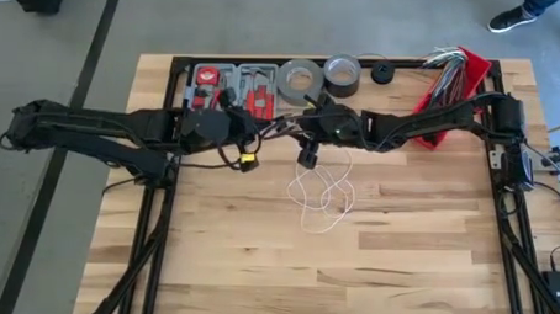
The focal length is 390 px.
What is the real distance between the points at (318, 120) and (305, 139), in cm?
7.6
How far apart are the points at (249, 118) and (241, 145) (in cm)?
8.2
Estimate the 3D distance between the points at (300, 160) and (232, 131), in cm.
17.9
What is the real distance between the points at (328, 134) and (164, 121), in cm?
34.3
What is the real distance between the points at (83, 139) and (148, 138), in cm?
21.0
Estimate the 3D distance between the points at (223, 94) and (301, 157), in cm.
22.0
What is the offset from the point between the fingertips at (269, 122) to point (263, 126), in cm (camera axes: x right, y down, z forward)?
-1.0, 0.8, -2.5
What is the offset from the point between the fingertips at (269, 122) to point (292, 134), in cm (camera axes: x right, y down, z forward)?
4.9, 3.0, 5.2
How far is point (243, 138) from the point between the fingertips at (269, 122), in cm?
9.2
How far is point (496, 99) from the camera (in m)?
0.747
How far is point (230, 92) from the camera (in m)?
0.832
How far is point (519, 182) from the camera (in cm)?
92.0
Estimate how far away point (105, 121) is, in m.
0.717
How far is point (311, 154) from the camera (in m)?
0.905
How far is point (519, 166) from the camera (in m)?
0.890
